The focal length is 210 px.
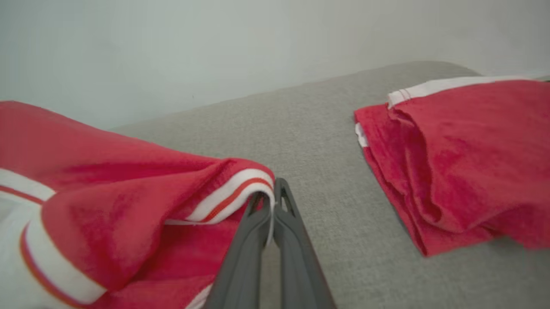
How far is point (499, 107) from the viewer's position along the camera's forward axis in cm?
14.6

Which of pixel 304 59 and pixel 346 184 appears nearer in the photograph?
pixel 346 184

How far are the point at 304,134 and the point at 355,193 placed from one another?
0.285ft

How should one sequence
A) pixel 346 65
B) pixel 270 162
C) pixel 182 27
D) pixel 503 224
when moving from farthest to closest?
pixel 346 65 > pixel 182 27 > pixel 270 162 > pixel 503 224

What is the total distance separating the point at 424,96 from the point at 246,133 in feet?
0.576

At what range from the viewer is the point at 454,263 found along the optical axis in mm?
122

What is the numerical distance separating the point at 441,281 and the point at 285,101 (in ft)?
0.799

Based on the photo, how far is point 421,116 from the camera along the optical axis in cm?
15.6

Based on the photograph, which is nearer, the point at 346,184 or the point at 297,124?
the point at 346,184

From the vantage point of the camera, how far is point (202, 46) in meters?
0.487

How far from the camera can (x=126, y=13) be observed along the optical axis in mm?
426

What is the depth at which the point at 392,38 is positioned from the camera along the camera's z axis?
0.510 meters

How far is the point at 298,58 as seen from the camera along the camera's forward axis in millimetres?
527

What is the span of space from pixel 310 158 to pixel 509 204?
132 mm

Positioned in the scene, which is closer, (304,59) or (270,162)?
(270,162)

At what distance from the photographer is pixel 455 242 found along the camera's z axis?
12.4 cm

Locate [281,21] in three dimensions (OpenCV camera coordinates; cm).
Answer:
(1.6, -33.7, 46.6)

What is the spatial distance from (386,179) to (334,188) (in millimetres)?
40

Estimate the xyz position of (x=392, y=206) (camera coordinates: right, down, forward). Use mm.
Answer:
(86, 25, 152)

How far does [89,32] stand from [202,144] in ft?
1.544

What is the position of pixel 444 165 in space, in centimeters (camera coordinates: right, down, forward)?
(10.8, -0.4, 13.1)

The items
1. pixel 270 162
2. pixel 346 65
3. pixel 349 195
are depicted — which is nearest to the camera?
pixel 349 195

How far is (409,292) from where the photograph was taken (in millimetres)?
117
